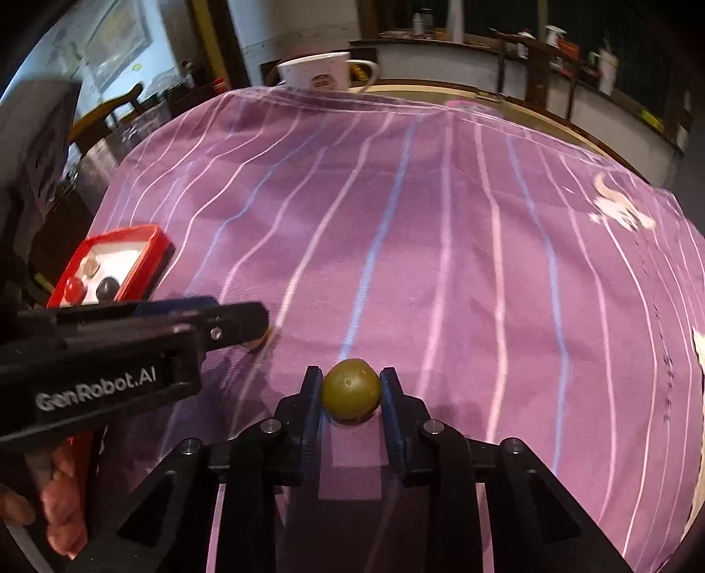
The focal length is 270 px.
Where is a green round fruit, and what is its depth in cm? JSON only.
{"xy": [351, 388], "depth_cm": 10.6}
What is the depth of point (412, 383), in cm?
12.5
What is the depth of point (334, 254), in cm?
16.9
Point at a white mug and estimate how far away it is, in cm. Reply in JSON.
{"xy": [326, 72], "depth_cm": 26.1}
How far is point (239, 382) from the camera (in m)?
0.136
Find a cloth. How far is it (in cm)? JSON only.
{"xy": [444, 245], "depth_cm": 16.1}
